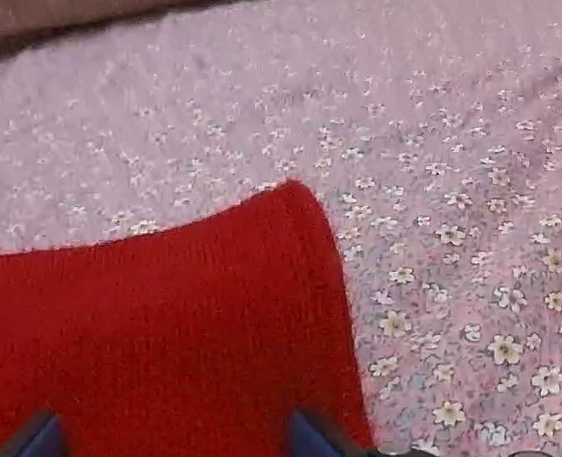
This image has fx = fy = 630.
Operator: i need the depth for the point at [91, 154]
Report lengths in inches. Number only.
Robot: 14.4
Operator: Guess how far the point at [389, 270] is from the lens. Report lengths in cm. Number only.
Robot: 24.0
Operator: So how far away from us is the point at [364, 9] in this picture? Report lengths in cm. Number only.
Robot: 54.5
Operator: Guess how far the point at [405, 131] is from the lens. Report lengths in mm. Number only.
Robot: 336
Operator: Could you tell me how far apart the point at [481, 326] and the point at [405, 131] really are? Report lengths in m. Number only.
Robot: 0.153
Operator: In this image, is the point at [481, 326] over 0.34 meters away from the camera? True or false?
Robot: False
